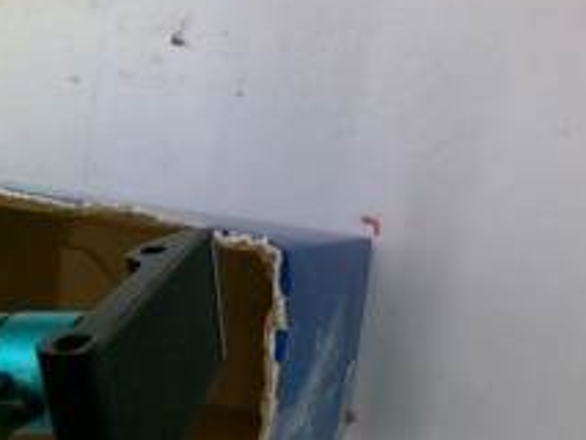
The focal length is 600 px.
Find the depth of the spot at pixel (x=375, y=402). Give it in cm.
~29.0 cm.
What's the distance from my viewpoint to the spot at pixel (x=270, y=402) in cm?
~13.6 cm.
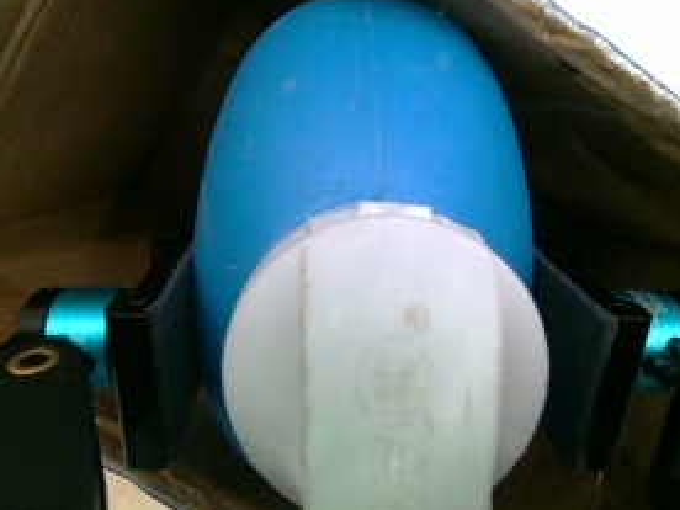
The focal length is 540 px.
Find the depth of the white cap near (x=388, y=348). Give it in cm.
~5.7 cm.
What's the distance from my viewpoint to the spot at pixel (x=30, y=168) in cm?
~12.6 cm.
